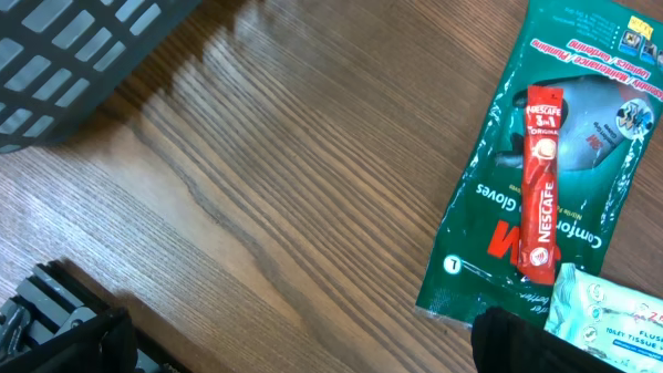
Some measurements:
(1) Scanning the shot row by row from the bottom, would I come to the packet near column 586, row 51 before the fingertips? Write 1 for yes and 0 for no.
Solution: 0
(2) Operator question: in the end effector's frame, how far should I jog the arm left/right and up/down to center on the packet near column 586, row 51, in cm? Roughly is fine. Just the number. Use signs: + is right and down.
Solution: 22, -5
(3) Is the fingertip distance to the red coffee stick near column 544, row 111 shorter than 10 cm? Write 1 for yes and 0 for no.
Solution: 0
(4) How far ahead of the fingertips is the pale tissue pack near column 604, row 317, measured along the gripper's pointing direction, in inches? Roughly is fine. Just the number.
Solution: 5
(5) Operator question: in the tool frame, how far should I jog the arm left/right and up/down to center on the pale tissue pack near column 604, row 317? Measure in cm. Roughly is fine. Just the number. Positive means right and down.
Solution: 22, 12
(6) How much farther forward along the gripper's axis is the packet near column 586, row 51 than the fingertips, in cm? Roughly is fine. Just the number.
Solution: 24
